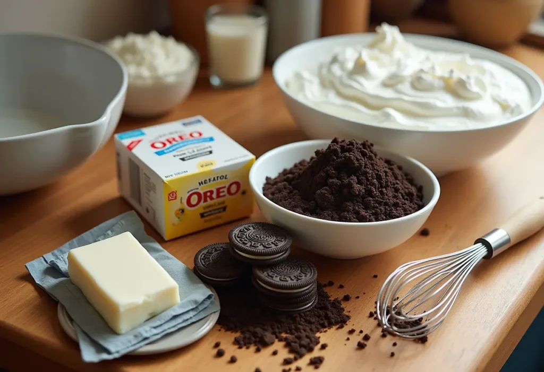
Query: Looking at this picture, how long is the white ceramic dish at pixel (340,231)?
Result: About 12.7 cm
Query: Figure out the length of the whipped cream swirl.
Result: About 20.2 cm
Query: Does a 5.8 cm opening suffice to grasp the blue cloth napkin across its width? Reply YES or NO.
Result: NO
